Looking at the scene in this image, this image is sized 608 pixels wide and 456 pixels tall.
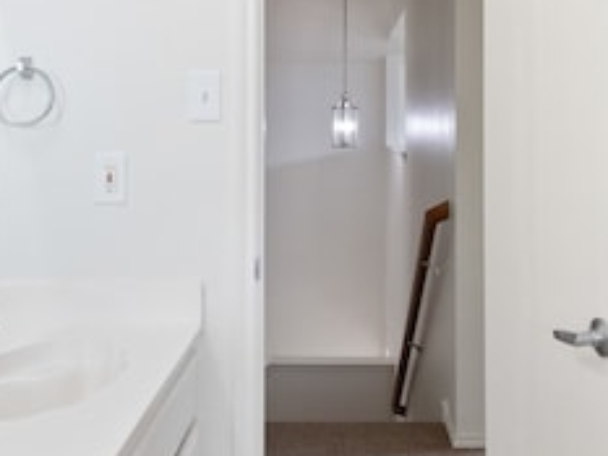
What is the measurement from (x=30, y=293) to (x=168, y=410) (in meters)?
0.56

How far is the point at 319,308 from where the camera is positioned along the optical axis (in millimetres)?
6307

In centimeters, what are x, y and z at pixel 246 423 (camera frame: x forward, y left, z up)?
(186, 14, -48)

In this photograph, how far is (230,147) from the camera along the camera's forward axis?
178 cm

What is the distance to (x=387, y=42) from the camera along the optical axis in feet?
20.0

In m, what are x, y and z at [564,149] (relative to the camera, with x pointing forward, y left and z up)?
(1.39, -0.51, 0.16)

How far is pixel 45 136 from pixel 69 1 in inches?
13.5

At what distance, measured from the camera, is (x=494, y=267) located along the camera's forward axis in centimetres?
174

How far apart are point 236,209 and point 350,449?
1630 mm

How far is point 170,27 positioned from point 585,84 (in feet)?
3.27

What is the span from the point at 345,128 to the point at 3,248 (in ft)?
14.4

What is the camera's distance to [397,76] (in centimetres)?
581

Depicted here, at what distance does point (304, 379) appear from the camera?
4372 millimetres

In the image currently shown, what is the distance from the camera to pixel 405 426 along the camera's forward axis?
337cm

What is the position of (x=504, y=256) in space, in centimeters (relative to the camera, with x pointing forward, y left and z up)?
(168, -47, -6)

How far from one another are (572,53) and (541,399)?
2.35 ft

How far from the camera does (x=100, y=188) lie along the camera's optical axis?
1810 millimetres

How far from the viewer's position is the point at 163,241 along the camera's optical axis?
182 cm
